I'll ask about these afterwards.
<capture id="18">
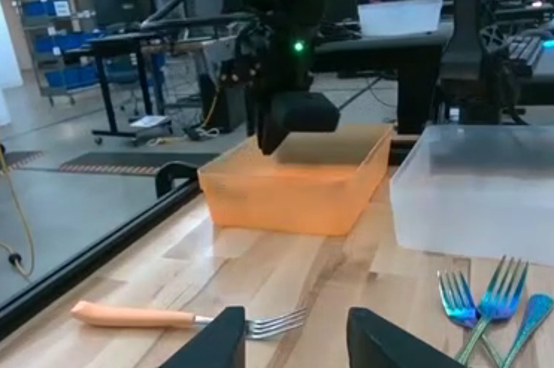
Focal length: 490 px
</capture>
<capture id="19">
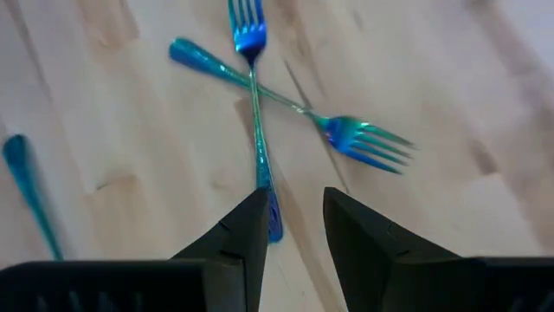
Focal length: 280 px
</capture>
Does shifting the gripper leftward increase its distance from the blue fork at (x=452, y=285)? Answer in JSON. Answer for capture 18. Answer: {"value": true}
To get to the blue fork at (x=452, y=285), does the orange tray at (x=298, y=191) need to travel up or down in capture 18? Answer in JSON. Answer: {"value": "down"}
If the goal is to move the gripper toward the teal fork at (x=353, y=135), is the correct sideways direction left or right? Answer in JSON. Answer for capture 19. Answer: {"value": "right"}
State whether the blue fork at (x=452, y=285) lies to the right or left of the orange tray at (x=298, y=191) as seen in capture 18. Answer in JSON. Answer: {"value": "right"}
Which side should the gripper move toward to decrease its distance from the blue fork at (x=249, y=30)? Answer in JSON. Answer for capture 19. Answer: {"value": "left"}
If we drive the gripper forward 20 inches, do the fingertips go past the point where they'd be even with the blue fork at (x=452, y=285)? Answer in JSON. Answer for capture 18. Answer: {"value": true}
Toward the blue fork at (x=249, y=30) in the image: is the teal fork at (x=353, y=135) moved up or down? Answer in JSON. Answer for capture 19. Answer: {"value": "up"}
